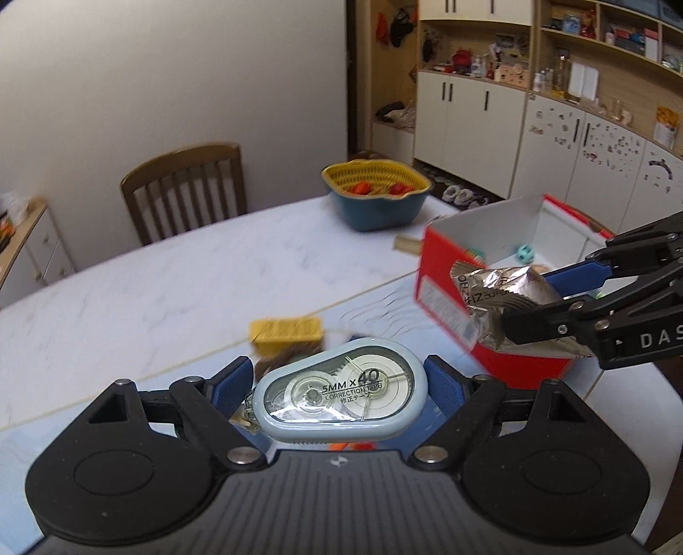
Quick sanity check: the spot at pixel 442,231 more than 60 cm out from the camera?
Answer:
No
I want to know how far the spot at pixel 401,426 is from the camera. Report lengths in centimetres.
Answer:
11.7 cm
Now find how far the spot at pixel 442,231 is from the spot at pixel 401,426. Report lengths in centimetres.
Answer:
28.7 cm
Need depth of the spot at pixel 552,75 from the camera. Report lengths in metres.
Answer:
1.384 m
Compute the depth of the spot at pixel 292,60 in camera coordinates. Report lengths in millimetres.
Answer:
1017 mm
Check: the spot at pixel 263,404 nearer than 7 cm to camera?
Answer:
No
